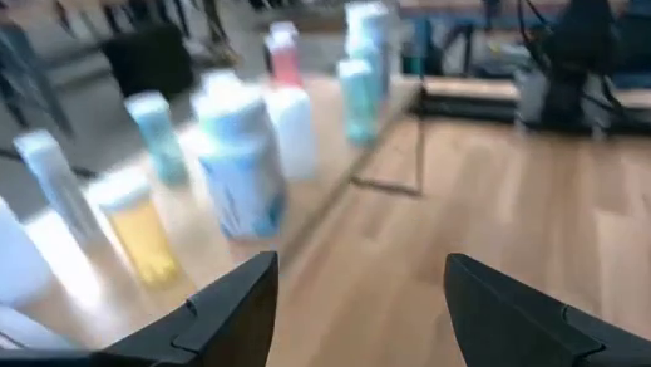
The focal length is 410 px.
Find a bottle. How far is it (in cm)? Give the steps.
Position in the image: (35, 143)
Edge pixels: (29, 133), (93, 242)
Apparent span = √((93 − 29)² + (242 − 133)²) = 126 px
Physical span ≈ 7.6 cm
Depth = focal length × physical span ÷ apparent span = 410 × 7.6 ÷ 126 = 24.7 cm
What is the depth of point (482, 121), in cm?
67.0
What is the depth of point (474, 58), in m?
2.550
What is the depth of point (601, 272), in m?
0.387
